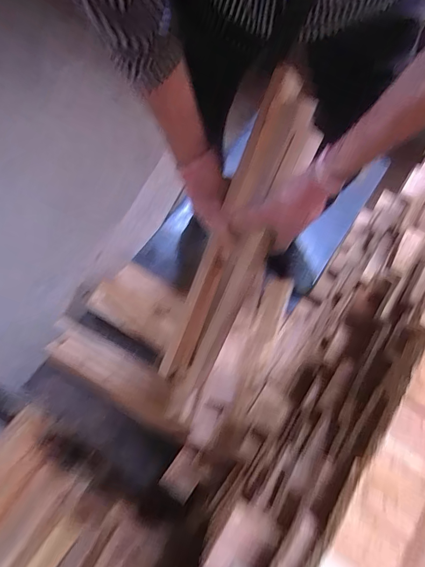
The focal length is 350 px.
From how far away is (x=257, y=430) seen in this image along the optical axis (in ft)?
2.136

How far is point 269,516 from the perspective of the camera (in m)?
0.413

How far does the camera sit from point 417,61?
1.194 feet

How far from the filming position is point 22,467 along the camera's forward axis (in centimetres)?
111.6

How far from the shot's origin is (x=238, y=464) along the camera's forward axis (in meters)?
0.715

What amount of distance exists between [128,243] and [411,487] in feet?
4.235

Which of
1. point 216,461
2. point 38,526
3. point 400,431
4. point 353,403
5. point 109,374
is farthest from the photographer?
point 38,526

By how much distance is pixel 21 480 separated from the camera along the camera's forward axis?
1.087 meters

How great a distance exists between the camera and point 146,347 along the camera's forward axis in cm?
89.7

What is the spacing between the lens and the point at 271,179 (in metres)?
0.478

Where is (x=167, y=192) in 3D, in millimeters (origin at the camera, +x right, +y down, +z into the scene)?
(-190, -383, 1464)

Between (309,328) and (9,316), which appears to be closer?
(309,328)

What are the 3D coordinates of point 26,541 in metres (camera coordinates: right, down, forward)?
(-0.513, 0.711, 0.952)

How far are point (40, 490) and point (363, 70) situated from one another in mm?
1320

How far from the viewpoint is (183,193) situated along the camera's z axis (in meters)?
1.465

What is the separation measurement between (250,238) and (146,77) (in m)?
0.243

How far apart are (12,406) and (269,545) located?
4.589 feet

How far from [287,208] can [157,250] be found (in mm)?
664

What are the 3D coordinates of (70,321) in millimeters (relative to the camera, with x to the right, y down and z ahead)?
(-390, 106, 951)

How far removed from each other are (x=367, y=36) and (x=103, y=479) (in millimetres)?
1213

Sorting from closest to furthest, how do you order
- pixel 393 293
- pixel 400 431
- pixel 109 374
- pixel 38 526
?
pixel 400 431 → pixel 393 293 → pixel 109 374 → pixel 38 526

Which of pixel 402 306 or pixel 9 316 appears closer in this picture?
pixel 402 306

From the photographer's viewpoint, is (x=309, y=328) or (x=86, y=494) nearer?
(x=309, y=328)
